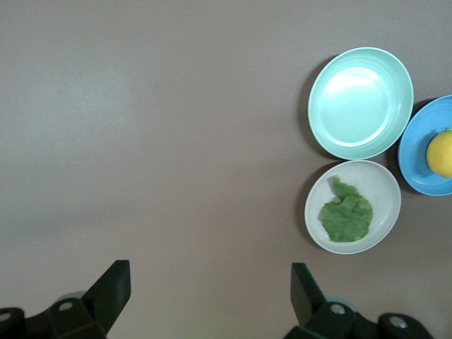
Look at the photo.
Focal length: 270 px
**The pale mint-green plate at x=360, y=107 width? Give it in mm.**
roughly 193 mm

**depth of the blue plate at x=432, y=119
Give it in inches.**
roughly 20.7 in

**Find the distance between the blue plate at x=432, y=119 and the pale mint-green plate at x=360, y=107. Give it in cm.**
roughly 15.1 cm

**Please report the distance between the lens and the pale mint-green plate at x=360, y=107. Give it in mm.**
roughly 508 mm

